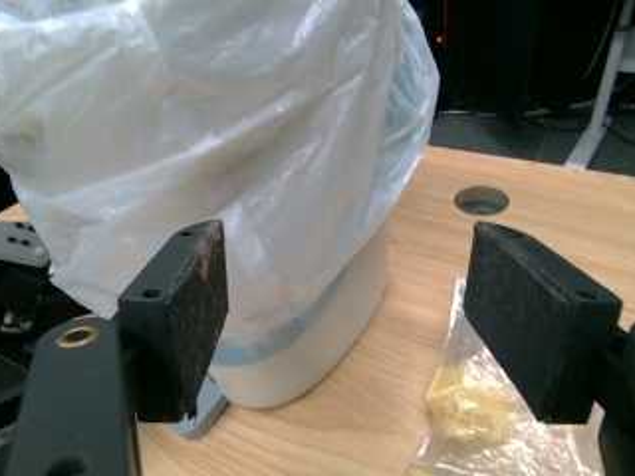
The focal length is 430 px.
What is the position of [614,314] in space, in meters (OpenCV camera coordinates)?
(0.048, 0.012, 0.069)

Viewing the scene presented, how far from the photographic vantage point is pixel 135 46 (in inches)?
4.88

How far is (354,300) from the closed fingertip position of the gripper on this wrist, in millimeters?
175

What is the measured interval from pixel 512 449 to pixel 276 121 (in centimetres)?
21.6

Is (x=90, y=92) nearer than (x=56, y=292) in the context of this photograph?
Yes

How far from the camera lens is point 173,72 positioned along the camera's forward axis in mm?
131

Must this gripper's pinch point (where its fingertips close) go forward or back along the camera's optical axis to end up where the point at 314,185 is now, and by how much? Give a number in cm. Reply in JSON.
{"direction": "forward", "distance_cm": 7.1}

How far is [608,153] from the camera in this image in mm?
1511

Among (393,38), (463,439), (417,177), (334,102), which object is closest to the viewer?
(334,102)

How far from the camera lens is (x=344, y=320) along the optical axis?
0.278 metres

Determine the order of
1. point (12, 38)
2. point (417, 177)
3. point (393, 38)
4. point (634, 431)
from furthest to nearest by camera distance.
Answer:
point (417, 177)
point (393, 38)
point (12, 38)
point (634, 431)

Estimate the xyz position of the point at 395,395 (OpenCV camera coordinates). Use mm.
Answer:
(50, 101, 275)

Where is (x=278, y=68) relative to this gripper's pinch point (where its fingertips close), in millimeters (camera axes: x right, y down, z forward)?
(-21, -66, 38)

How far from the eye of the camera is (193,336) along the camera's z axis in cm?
7.9

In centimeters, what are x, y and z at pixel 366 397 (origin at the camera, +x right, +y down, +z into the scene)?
(3.1, 10.3, 27.7)

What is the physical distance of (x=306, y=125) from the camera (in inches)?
6.73

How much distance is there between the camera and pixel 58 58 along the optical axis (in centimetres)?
12.6

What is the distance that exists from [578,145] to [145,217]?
1708 mm

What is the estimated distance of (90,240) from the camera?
0.171 m

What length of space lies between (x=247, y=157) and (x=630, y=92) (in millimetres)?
2021

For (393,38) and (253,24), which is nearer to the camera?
(253,24)

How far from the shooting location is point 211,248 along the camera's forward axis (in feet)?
0.304

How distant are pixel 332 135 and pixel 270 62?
42 mm

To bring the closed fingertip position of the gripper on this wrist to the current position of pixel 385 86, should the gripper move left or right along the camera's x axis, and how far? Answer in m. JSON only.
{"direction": "right", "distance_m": 0.023}

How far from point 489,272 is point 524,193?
358mm

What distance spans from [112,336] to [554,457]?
9.94 inches

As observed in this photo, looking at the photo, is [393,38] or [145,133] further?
[393,38]
